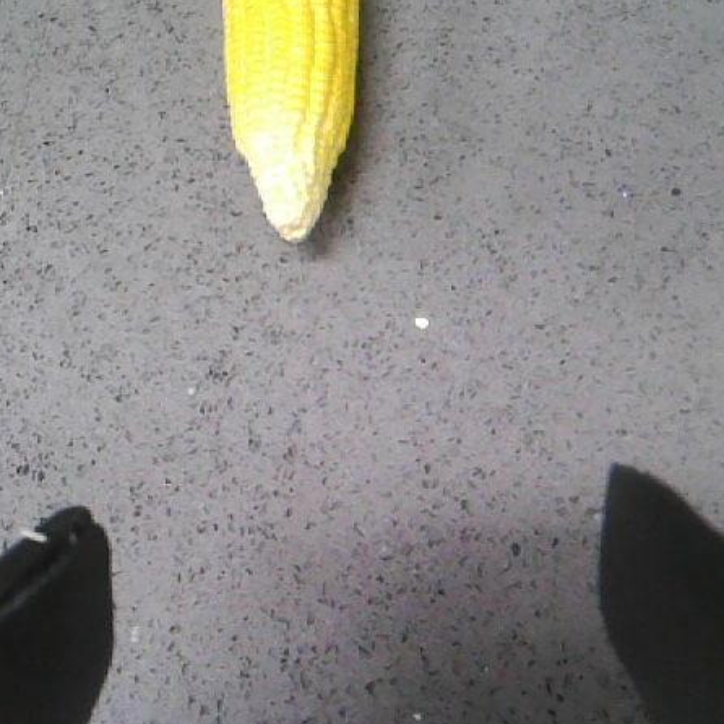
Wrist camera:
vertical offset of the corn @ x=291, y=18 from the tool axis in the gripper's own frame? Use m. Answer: up by 0.077
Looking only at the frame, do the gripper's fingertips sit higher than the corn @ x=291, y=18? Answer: no
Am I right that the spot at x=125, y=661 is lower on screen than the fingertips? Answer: yes
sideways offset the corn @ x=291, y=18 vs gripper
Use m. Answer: left by 0.022
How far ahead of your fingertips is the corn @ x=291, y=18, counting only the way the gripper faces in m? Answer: 0.185
